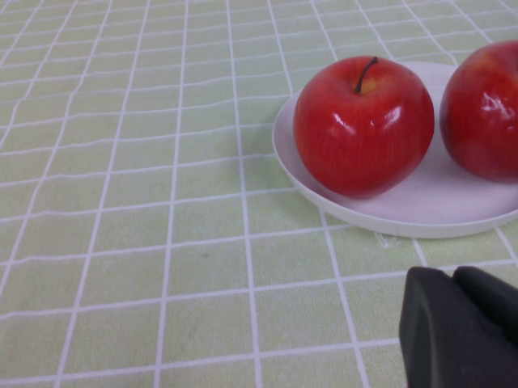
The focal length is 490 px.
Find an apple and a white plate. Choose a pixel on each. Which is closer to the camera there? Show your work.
Apple: pixel (362, 126), depth ≈ 26.2 cm
White plate: pixel (405, 214), depth ≈ 29.7 cm
Depths: 26.2 < 29.7
Closer to the camera: apple
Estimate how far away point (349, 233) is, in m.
0.29
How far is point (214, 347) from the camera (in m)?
0.24
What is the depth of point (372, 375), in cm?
22.6
